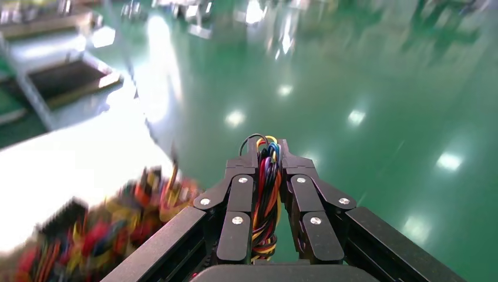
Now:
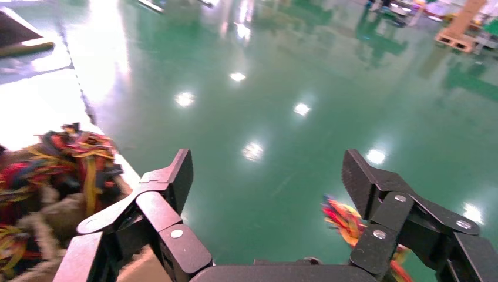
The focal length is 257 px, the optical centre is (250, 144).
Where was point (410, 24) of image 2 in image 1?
[480, 9]
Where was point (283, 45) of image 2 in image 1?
[332, 53]
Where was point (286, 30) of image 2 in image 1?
[332, 37]
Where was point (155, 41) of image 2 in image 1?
[204, 65]
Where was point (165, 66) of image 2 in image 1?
[216, 88]
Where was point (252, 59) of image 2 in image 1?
[301, 70]
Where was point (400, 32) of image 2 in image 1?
[468, 20]
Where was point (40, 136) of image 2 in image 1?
[120, 188]
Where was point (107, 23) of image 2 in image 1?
[160, 53]
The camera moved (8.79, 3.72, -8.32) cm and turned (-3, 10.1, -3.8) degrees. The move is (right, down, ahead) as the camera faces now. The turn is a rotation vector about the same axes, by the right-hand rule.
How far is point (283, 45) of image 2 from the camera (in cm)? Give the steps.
Same point in image 1: (332, 53)
Lens distortion: small
With the camera's turn undone = (332, 53) rotated by (3, -10.1, 3.8) degrees = (291, 46)
Disparity in x = 291 - 283 = 8 px, too small to triangulate
Depth ≈ 311.3 cm
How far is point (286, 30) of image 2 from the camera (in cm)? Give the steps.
Same point in image 1: (332, 37)
Lens distortion: small
With the camera's turn undone = (332, 37) rotated by (3, -10.1, 3.8) degrees = (293, 30)
Disparity in x = 293 - 286 = 7 px, too small to triangulate
Depth ≈ 351.3 cm
